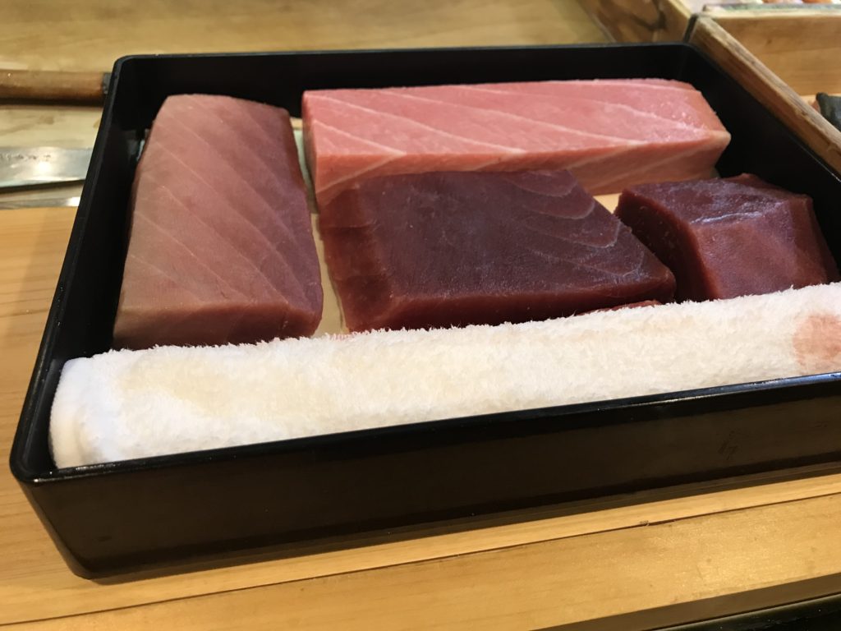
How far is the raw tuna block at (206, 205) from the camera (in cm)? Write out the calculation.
Opposite edges: (217, 95), (217, 343)
Physical span ≈ 12.2 cm
Span in pixels = 343 − 95 = 248 px
Focal length ≈ 680 px
Depth = focal length × physical span / span in pixels = 680 × 12.2 / 248 = 33.5 cm
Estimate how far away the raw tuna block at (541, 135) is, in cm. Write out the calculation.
Opposite edges: (304, 151), (730, 135)
Physical span ≈ 24.6 cm
Span in pixels = √((730 − 304)² + (151 − 135)²) = 426 px
Depth = focal length × physical span / span in pixels = 680 × 24.6 / 426 = 39.3 cm
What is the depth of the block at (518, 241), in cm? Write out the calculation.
Opposite edges: (333, 287), (666, 267)
Physical span ≈ 16.4 cm
Span in pixels = √((666 − 333)² + (287 − 267)²) = 334 px
Depth = focal length × physical span / span in pixels = 680 × 16.4 / 334 = 33.4 cm
